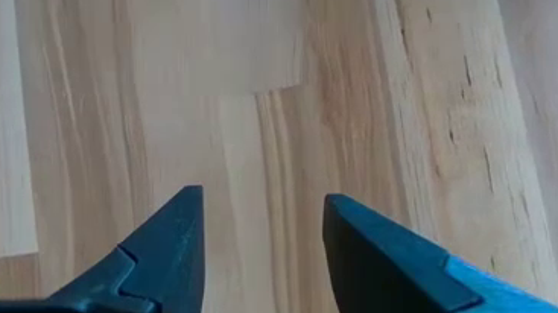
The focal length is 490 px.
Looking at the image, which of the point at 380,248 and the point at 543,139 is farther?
the point at 543,139

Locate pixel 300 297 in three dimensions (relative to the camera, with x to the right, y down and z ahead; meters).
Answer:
(0.008, 0.060, 0.219)

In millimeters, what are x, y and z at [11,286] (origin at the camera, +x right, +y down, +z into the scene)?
(-118, 58, 210)

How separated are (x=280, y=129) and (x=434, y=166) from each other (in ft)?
0.228

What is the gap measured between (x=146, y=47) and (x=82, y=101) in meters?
0.038

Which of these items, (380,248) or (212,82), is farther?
(212,82)

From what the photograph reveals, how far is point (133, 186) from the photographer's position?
21.7cm

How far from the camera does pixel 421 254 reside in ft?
0.262

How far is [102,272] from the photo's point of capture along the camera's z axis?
0.066 meters

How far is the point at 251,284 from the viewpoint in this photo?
0.218m

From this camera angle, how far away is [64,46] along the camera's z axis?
0.714 feet

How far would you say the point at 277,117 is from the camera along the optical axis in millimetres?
223

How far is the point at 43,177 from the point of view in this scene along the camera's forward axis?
0.702 ft

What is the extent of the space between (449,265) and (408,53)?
16.7 centimetres

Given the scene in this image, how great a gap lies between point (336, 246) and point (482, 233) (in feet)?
0.486

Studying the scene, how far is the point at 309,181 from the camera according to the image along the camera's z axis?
22.2 cm

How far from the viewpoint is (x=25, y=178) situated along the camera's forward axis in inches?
8.39

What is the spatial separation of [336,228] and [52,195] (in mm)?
160

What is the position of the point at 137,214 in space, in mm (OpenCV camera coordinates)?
(-63, 26, 216)

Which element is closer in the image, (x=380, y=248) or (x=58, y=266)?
(x=380, y=248)

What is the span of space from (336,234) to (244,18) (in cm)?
15.0
